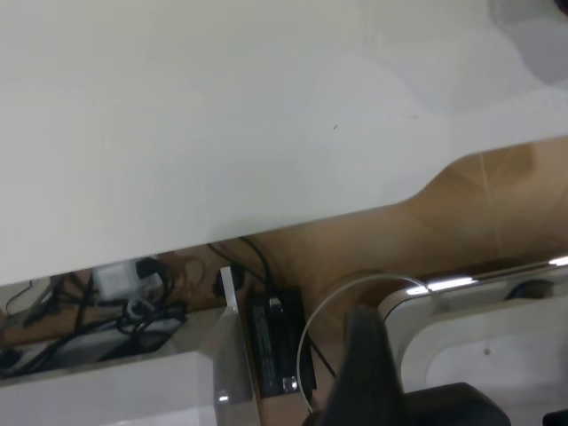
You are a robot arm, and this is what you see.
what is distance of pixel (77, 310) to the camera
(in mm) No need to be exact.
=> 1105 mm
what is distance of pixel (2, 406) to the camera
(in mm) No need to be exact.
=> 662 mm
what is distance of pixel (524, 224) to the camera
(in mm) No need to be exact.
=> 1136 mm
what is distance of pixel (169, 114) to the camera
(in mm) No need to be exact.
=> 418 mm
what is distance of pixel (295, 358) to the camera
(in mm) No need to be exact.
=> 1102 mm
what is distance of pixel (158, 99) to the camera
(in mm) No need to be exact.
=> 418 mm
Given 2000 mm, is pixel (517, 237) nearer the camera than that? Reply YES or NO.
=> YES
